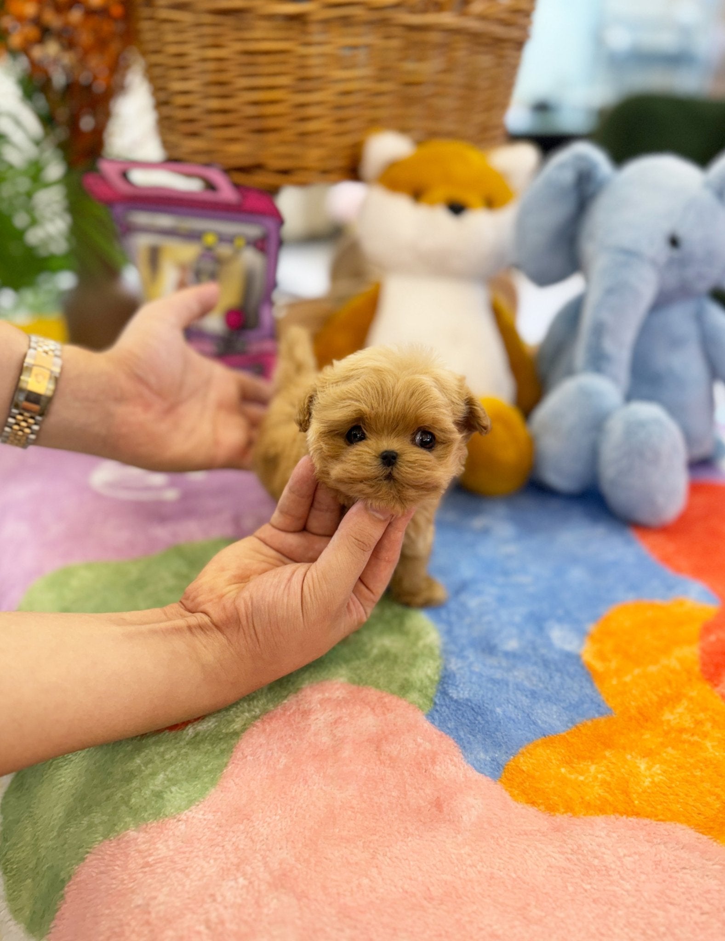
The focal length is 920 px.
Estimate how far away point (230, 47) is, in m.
0.757
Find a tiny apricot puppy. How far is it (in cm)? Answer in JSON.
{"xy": [374, 439], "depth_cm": 52.8}
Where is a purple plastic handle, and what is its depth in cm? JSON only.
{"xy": [185, 169], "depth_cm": 79.2}
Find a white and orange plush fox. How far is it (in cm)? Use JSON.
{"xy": [445, 281], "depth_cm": 81.8}
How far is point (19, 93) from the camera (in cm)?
91.6
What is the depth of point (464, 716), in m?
0.557
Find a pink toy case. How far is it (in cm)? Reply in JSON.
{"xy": [200, 248], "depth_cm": 84.5}
